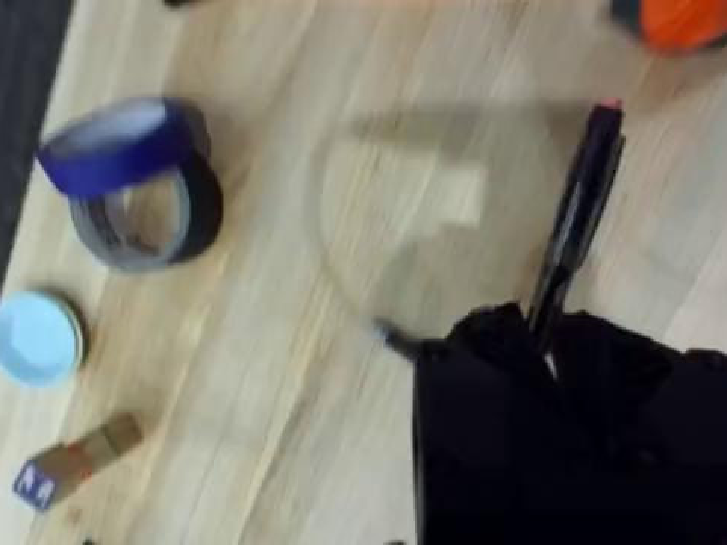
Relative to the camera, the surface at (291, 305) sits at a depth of 0.435 m.
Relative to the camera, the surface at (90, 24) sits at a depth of 0.436 m.
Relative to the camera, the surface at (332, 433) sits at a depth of 0.443 m.
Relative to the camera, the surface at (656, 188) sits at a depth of 0.362 m.
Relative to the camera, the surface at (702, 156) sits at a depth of 0.353 m.
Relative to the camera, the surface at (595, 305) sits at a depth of 0.383 m.
